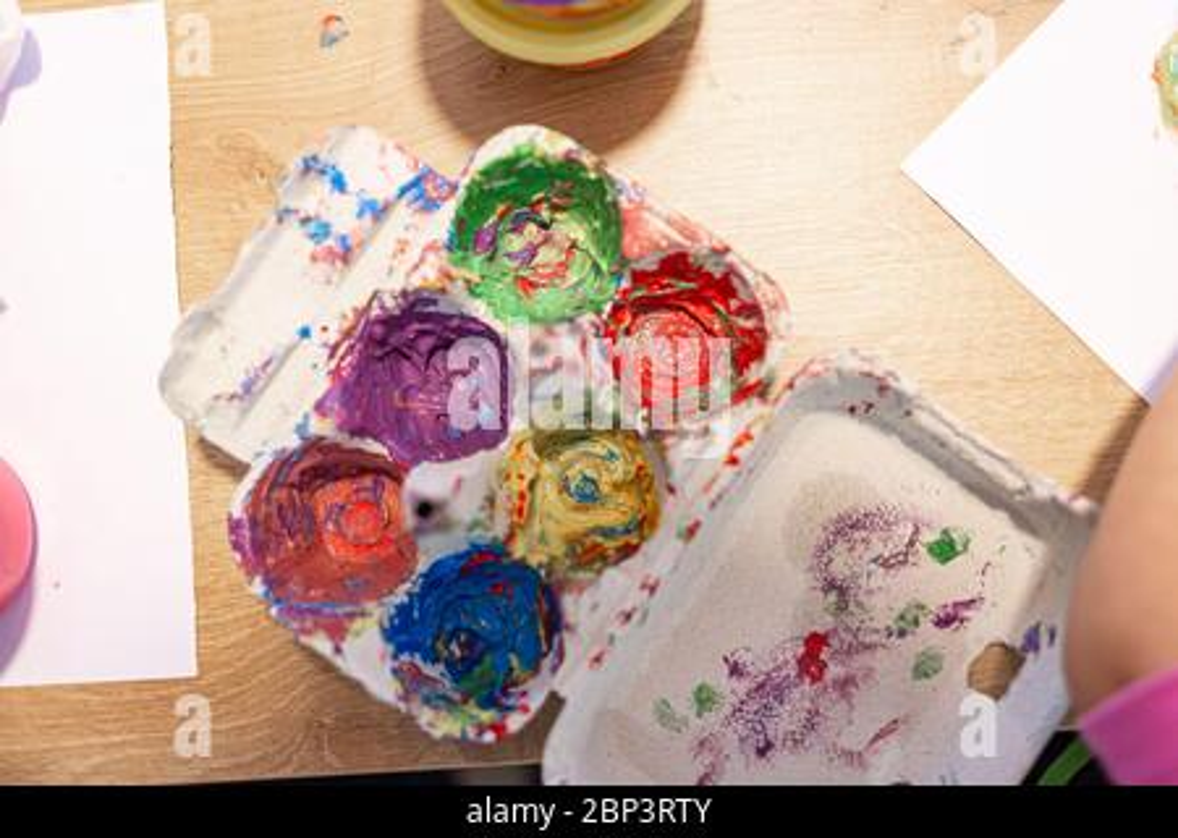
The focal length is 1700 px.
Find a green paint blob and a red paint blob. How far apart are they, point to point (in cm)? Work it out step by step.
Green paint blob: at (537, 236), depth ≈ 46.3 cm
Red paint blob: at (325, 527), depth ≈ 45.8 cm
Difference in the image plane ≈ 9.7 cm
Depth difference = 46.3 - 45.8 = 0.5 cm
Straight-line distance = √(difference in the image plane² + depth difference²) = √(9.7² + 0.5²) = 9.7 cm
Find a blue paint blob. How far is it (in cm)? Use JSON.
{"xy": [477, 627], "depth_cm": 45.0}
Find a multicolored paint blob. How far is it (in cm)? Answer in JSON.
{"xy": [422, 381], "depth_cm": 45.7}
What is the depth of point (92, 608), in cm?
48.6
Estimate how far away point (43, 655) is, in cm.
48.7
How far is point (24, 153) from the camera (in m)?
0.496
